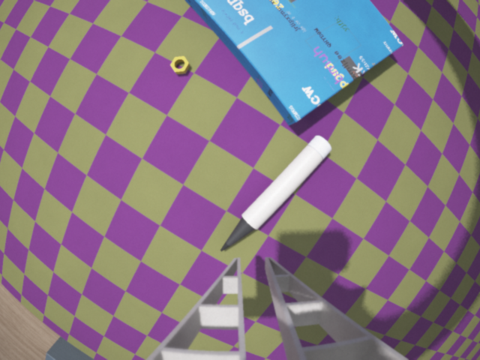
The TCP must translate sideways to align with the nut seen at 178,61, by six centimetres left.
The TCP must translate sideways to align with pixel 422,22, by nineteen centimetres right.
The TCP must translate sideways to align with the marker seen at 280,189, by two centimetres right.
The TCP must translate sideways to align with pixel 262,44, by one centimetre right.
